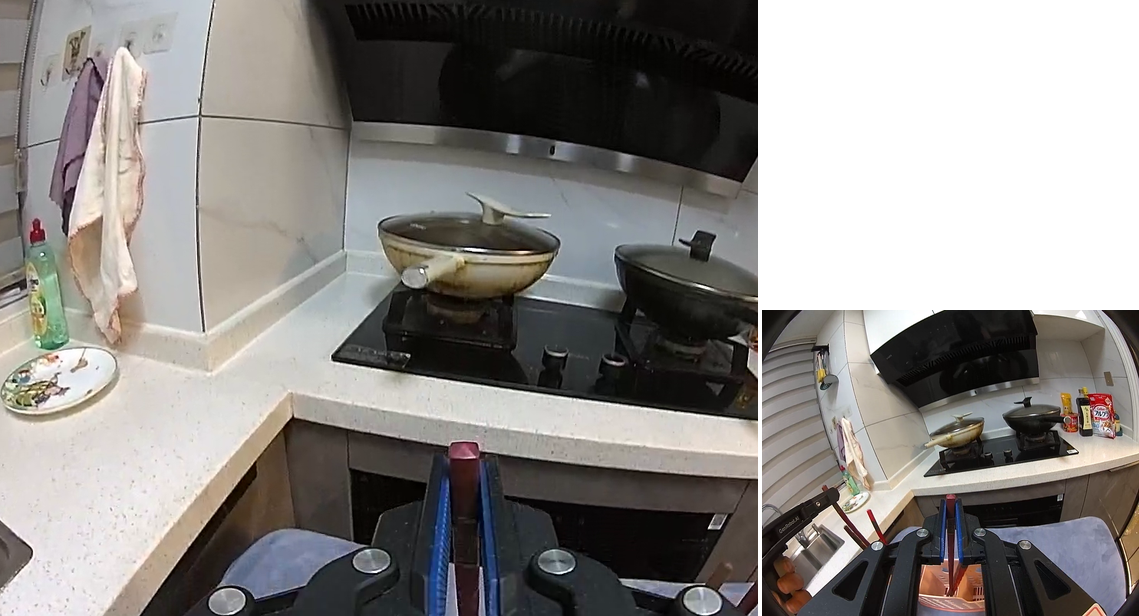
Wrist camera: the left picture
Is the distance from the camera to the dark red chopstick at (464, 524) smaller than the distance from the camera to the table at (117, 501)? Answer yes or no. yes
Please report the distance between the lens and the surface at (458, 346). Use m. 0.759 m
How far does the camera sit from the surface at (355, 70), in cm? 89.5 cm
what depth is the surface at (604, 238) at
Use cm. 98.8 cm
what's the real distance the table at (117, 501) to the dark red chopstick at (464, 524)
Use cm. 42.8 cm
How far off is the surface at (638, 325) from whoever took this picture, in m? 0.857 m
